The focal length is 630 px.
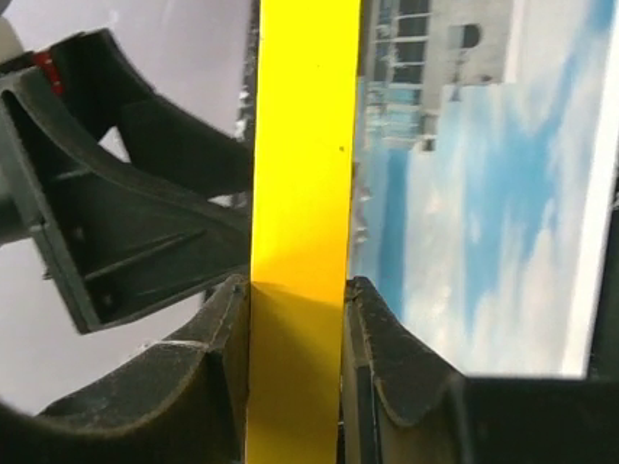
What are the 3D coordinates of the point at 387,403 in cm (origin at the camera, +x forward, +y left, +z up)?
(7.5, -0.9, -2.0)

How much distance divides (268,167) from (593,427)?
0.332 ft

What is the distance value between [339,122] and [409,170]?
14.39 inches

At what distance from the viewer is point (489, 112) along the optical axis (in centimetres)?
42.3

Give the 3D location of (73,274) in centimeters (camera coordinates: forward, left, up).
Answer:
(23.2, 8.6, -1.5)

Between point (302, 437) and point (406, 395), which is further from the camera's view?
point (302, 437)

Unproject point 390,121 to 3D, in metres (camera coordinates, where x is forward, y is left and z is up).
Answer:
(0.498, -0.065, 0.089)

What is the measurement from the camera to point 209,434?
0.089 meters

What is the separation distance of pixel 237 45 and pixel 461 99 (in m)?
0.334

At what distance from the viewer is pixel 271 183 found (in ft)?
0.421

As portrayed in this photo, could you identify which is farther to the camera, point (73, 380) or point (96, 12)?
point (73, 380)

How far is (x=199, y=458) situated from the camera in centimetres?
8.1

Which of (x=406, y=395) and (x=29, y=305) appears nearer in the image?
(x=406, y=395)

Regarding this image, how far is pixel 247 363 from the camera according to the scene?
128 mm

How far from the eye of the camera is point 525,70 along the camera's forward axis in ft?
1.305

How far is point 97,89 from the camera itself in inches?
12.38

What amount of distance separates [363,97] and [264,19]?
412 millimetres

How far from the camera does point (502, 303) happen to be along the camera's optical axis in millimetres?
422

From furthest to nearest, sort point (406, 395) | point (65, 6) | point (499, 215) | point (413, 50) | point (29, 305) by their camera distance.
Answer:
point (29, 305) → point (65, 6) → point (413, 50) → point (499, 215) → point (406, 395)

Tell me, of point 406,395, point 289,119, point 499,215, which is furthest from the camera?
point 499,215

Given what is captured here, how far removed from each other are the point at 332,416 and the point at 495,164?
0.320 m

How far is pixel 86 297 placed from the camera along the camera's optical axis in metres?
0.235
